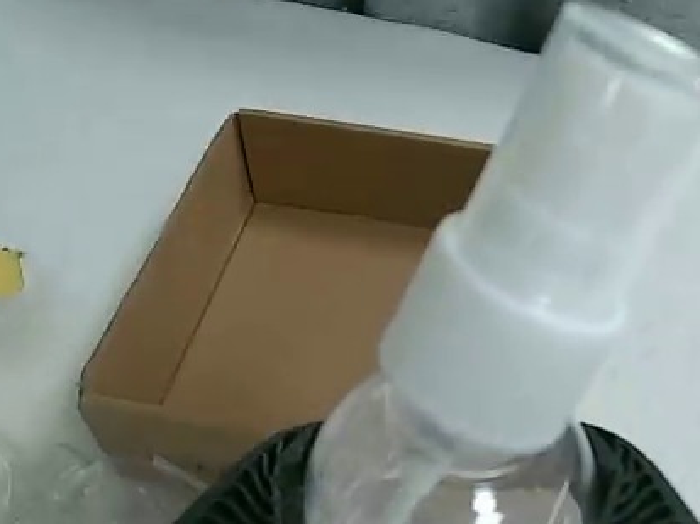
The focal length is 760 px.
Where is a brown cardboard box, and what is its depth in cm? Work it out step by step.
Pixel: (251, 317)
Edge pixels: (176, 462), (363, 127)
Apparent size = sqrt((363 - 176)^2 + (462 - 127)^2) = 384 px
Real size ≈ 16.0 cm
Distance = focal length * real size / apparent size = 760 * 16.0 / 384 = 31.7 cm
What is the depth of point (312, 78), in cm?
45.6
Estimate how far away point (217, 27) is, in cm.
48.3
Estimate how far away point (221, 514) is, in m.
0.106
